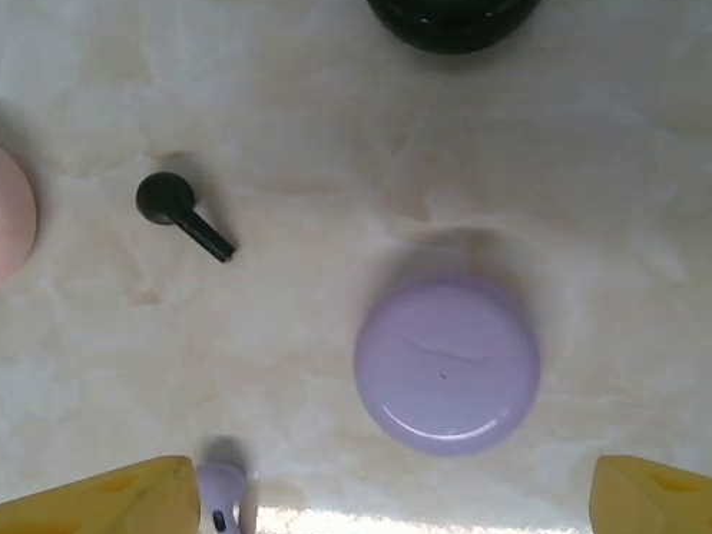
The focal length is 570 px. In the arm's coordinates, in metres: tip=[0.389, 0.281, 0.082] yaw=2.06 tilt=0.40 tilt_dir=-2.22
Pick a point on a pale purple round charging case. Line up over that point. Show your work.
Pale purple round charging case: pixel (446, 364)
Going straight down, the gripper lands at: (428, 392)
Error right in the picture ≈ 0.005 m
Error up in the picture ≈ 0.007 m
Picture right, in the arm's axes = (cos(yaw), sin(yaw)) = (cos(2.06), sin(2.06)) = (-0.470, 0.883)
Picture up, in the arm's axes = (-sin(yaw), cos(yaw)) = (-0.883, -0.470)
Move = error right × picture right + error up × picture up = 0.005 × (-0.470, 0.883) + 0.007 × (-0.883, -0.470) = (-0.009, 0.001) m
New position = tip + move = (0.389, 0.281) + (-0.009, 0.001) = (0.380, 0.282) m
Length of the move = √((-0.009)² + 0.001²) = 0.009 m
Lined up before the move (within 0.02 m)? 0.009 < 0.02, so yes
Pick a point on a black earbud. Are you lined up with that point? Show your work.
Black earbud: pixel (166, 199)
Going straight down, the gripper lands at: (428, 392)
Error right in the picture ≈ -0.074 m
Error up in the picture ≈ 0.050 m
Picture right, in the arm's axes = (cos(yaw), sin(yaw)) = (cos(2.06), sin(2.06)) = (-0.470, 0.883)
Picture up, in the arm's axes = (-sin(yaw), cos(yaw)) = (-0.883, -0.470)
Move = error right × picture right + error up × picture up = -0.074 × (-0.470, 0.883) + 0.050 × (-0.883, -0.470) = (-0.009, -0.089) m
New position = tip + move = (0.389, 0.281) + (-0.009, -0.089) = (0.380, 0.192) m
Length of the move = √((-0.009)² + (-0.089)²) = 0.089 m
Lined up (within 0.02 m)? 0.089 ≥ 0.02, so no
